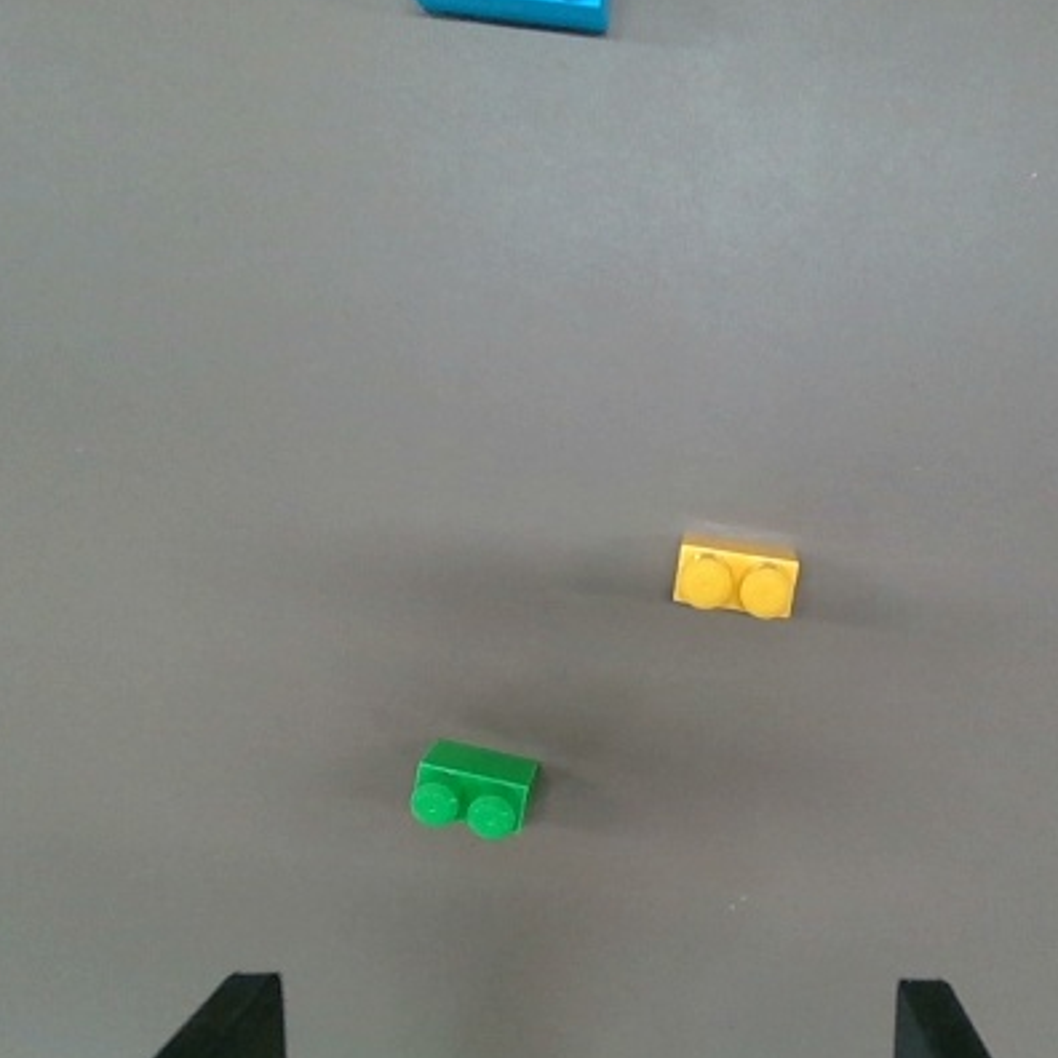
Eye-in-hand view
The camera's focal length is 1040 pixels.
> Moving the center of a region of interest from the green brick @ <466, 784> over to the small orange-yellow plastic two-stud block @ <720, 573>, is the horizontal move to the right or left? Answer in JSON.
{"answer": "right"}
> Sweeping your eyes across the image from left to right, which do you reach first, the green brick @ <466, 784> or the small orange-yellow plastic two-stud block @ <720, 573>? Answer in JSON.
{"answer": "the green brick"}
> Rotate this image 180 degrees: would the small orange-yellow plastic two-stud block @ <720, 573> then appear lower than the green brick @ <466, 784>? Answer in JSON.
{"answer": "yes"}
